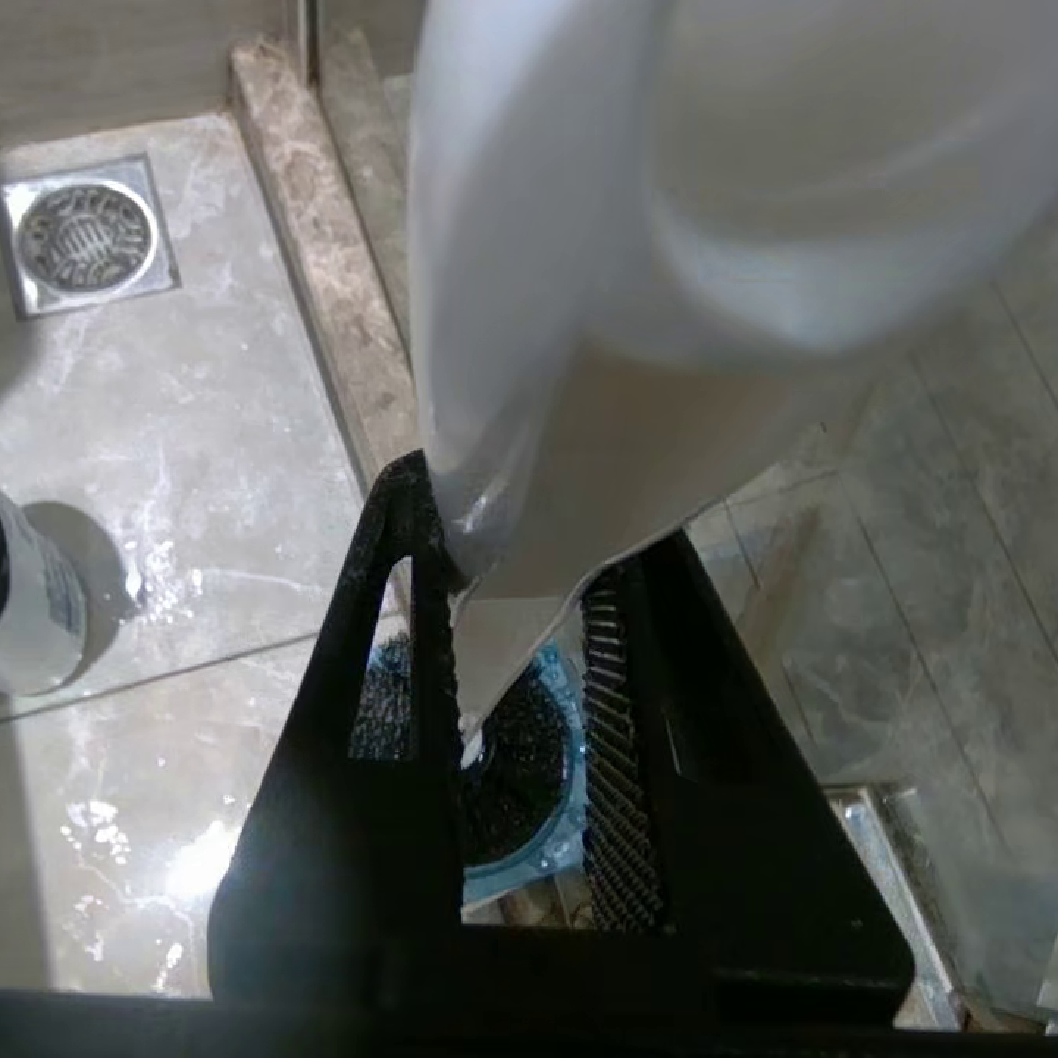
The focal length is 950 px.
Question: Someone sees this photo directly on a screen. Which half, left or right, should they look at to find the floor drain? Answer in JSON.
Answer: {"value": "left"}

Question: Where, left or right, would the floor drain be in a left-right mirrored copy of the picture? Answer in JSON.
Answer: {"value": "right"}

